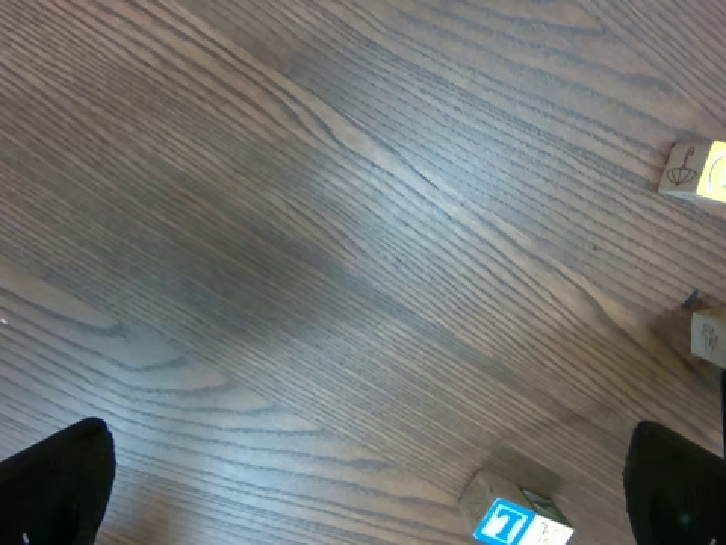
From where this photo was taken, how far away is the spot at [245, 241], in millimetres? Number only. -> 273
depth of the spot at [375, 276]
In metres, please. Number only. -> 0.286
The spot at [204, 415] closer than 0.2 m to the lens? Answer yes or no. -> No.
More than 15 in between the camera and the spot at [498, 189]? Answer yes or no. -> No.
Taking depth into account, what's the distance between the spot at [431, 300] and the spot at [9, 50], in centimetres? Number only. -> 25.6
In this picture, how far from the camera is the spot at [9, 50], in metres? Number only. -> 0.242
